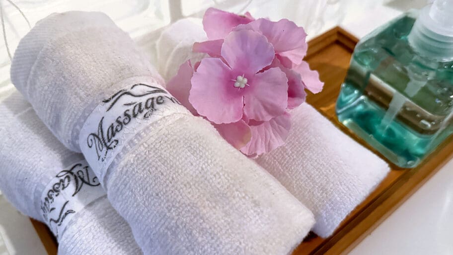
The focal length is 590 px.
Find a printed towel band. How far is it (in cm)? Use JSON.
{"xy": [123, 120], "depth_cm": 31.4}
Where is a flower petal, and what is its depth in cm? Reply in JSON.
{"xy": [281, 37], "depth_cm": 33.9}
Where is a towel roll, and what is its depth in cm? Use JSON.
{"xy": [303, 150], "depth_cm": 36.2}
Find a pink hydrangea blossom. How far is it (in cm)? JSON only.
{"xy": [247, 79], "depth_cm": 33.1}
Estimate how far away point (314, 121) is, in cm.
37.7
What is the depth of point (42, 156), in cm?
35.4
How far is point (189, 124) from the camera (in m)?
0.317
